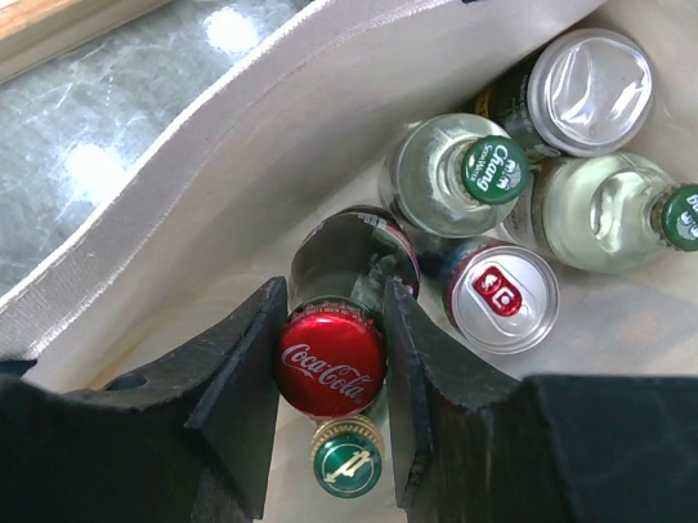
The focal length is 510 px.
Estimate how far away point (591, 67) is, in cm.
21.2
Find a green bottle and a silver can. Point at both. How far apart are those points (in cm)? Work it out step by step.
Green bottle: at (607, 213), depth ≈ 23.9 cm
Silver can: at (501, 290), depth ≈ 23.5 cm
Gap across the image ≈ 6.3 cm
Depth gap = 23.9 − 23.5 = 0.4 cm
Straight-line distance = √(gap across the image² + depth gap²) = √(6.3² + 0.4²) = 6.3 cm
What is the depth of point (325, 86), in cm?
15.3
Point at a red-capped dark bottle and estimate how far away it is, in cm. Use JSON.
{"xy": [332, 345], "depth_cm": 11.6}
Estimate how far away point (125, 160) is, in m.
0.357
